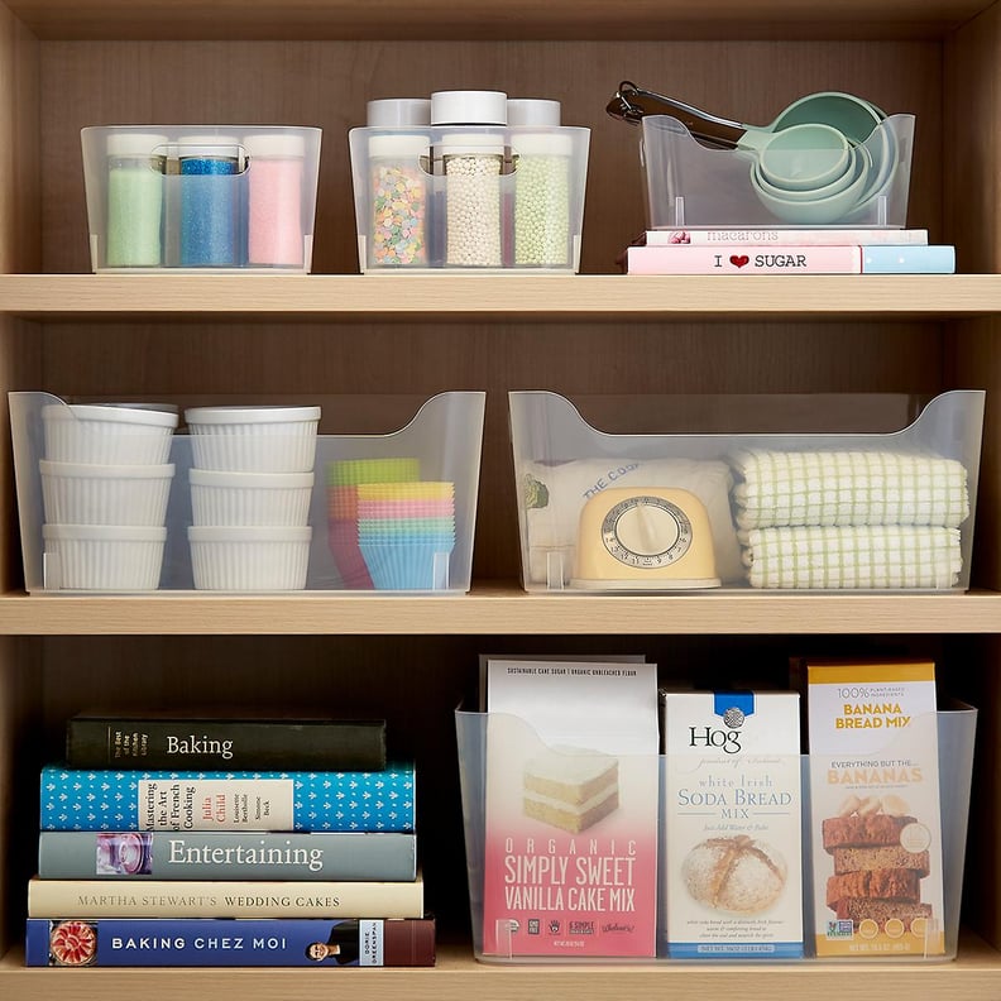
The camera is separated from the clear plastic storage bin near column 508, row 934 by 1.41 m.
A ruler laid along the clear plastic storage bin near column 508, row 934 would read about 0.34 m.
